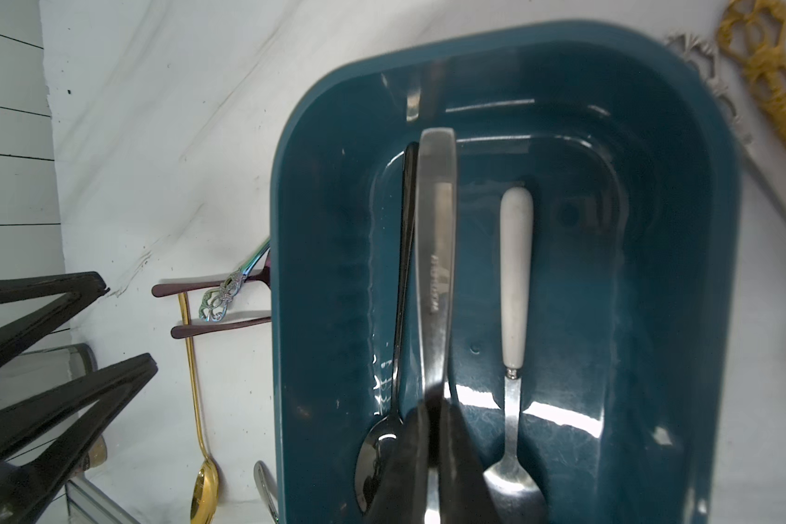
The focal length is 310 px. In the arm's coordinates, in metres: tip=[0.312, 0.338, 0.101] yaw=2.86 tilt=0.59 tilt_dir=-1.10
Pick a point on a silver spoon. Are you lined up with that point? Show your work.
Silver spoon: pixel (369, 482)
Going straight down, the gripper lands at: (498, 339)
Error right in the image ≈ 0.000 m
Error up in the image ≈ 0.006 m, ignoring height (the point only appears below the landing spot because of the viewpoint)
Image right, in the arm's axes = (cos(yaw), sin(yaw)) = (cos(2.86), sin(2.86)) = (-0.961, 0.278)
Image up, in the arm's axes = (-sin(yaw), cos(yaw)) = (-0.278, -0.961)
Move = error right × image right + error up × image up = 0.000 × (-0.961, 0.278) + 0.006 × (-0.278, -0.961) = (-0.002, -0.006) m
Target = tip + move = (0.312, 0.338) + (-0.002, -0.006) = (0.310, 0.332) m
Length of the move = √((-0.002)² + (-0.006)²) = 0.006 m
Lined up (within 0.02 m)? 0.006 < 0.02, so yes
